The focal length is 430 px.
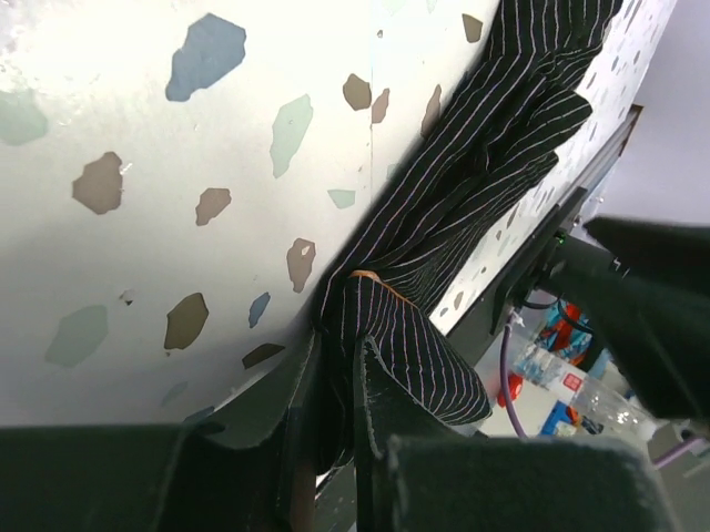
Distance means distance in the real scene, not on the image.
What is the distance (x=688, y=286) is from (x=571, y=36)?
12.5 centimetres

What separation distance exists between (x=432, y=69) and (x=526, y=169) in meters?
0.057

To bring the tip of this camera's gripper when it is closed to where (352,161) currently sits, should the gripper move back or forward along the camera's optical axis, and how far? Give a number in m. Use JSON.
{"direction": "back", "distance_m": 0.019}

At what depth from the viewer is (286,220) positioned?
0.118m

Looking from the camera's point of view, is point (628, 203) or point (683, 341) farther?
point (628, 203)

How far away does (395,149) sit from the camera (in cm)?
14.5

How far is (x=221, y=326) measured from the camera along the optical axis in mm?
117

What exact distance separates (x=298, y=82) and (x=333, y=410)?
92 mm

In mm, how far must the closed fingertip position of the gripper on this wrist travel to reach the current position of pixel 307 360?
22

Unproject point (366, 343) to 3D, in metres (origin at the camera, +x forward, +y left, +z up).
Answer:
(0.131, -0.001, -0.022)

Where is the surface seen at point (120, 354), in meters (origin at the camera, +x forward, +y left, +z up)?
(0.095, 0.053, -0.019)

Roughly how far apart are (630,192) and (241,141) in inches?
27.61

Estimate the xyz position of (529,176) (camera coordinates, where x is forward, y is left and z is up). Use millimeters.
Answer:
(182, -71, 39)

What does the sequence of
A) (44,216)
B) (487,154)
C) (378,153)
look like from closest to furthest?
(44,216)
(378,153)
(487,154)

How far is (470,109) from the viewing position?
0.155 meters

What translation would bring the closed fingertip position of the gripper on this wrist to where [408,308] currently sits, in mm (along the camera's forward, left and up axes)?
(14, -26, 10)

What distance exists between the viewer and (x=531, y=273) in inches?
16.54

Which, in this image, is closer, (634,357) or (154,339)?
(154,339)

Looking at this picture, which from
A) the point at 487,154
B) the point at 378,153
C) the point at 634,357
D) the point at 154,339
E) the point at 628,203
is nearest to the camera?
the point at 154,339

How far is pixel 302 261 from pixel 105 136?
6.9cm

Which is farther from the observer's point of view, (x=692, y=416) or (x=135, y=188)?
(x=692, y=416)

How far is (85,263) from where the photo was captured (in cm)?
7.9

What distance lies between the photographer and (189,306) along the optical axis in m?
0.105

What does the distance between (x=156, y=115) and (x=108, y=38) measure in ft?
0.046

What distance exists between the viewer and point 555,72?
17.1 cm

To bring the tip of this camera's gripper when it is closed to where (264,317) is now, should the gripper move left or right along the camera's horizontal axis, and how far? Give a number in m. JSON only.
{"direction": "left", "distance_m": 0.021}

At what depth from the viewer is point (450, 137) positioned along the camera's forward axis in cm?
15.5
